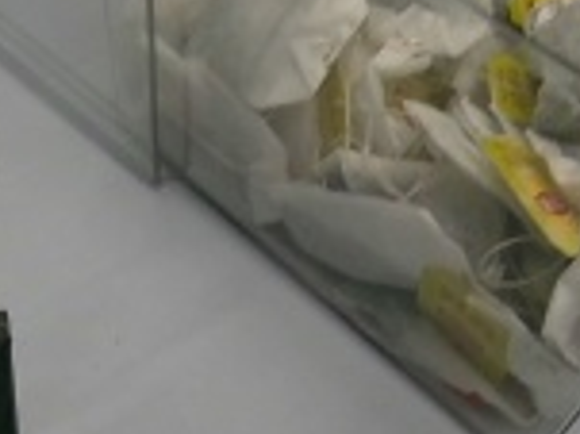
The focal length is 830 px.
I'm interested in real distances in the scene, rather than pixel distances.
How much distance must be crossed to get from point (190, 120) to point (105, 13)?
36mm

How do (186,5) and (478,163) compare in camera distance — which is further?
(186,5)

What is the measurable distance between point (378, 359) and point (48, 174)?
0.375 ft

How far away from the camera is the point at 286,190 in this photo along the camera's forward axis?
0.698ft

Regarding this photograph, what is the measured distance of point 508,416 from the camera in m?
0.190

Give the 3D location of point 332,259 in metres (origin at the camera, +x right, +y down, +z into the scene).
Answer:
(0.010, 0.011, 0.211)

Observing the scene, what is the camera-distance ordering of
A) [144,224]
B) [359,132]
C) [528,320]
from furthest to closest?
1. [144,224]
2. [359,132]
3. [528,320]

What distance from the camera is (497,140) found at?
185 millimetres

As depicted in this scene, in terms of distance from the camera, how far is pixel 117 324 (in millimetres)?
215

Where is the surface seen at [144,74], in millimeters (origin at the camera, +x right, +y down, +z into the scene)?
(-39, -37, 224)

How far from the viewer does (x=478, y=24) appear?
209 millimetres

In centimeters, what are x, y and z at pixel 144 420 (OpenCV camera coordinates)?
(-3.5, 4.9, 19.6)

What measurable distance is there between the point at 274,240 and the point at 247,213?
11mm

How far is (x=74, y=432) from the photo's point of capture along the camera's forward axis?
191 mm

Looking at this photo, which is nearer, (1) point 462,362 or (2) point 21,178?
(1) point 462,362

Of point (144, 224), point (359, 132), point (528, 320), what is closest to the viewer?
point (528, 320)

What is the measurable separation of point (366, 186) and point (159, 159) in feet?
0.248

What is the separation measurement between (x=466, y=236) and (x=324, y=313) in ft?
0.179

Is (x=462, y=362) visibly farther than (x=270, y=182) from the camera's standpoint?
No

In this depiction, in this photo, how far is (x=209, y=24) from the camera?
8.34 inches

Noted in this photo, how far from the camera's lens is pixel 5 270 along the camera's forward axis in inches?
8.77

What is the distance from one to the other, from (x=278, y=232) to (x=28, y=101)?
0.348ft

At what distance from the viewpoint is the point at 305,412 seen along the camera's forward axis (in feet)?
0.664
